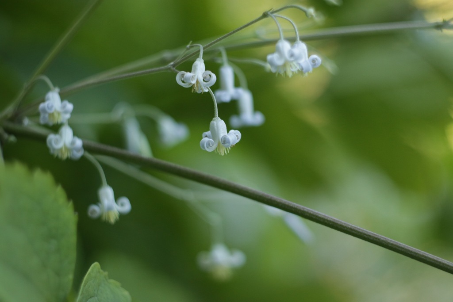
depth from camera for the hanging flower pair at column 217, row 124
(in centimetres) Tell me briefly.

Somewhere near 26.2 cm.

How long is it, the hanging flower pair at column 217, row 124, in centimetres? Tell me briefly.

Maybe 4.4 cm.

Whats the length of the flower cluster at column 65, row 132
(in centimetres) Tell me briefly.

About 3.6 cm.

